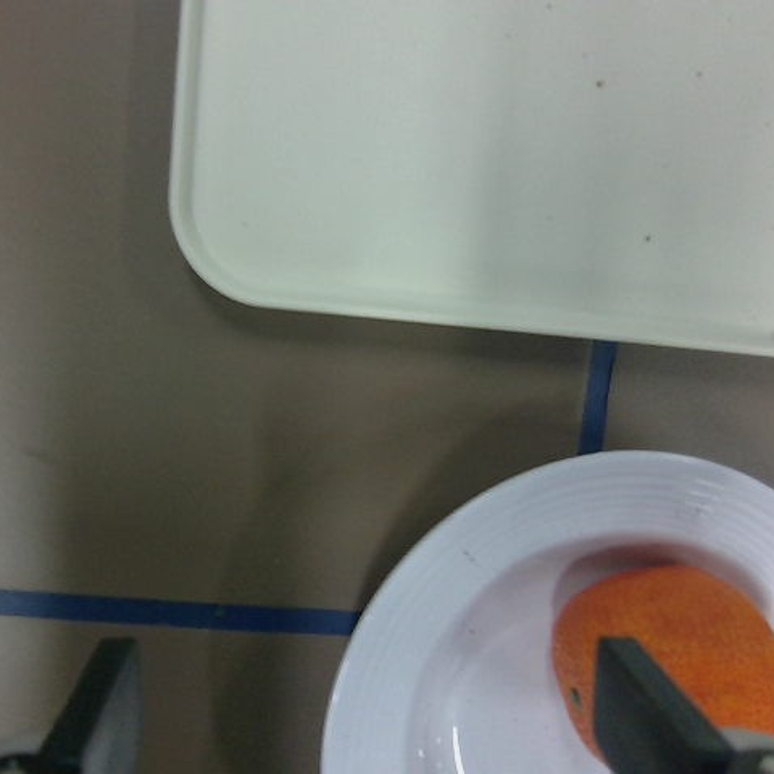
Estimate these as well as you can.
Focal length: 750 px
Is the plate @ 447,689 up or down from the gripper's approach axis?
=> down
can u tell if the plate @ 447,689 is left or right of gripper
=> right
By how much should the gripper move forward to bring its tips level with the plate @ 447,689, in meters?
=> 0.124 meters
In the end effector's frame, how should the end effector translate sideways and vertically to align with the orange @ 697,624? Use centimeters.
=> 12.2 centimeters to the right; 3.3 centimeters down
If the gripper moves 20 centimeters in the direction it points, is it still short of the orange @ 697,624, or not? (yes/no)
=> no
